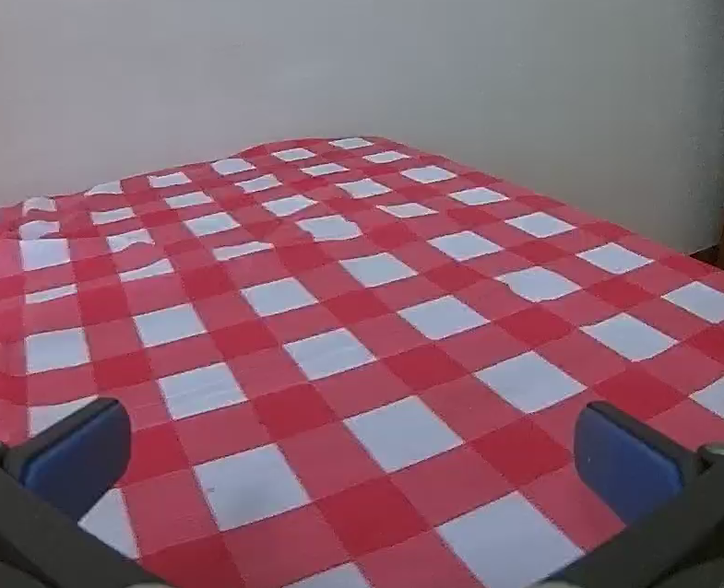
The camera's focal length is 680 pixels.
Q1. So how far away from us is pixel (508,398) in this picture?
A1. Around 24.7 cm

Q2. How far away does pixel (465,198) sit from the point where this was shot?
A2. Around 44.7 cm

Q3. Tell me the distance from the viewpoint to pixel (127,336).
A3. Around 30.9 cm

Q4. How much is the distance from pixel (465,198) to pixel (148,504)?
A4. Around 30.6 cm

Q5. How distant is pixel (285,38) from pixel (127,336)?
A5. Around 37.0 cm

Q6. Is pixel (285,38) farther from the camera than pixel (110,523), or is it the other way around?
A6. Pixel (285,38)

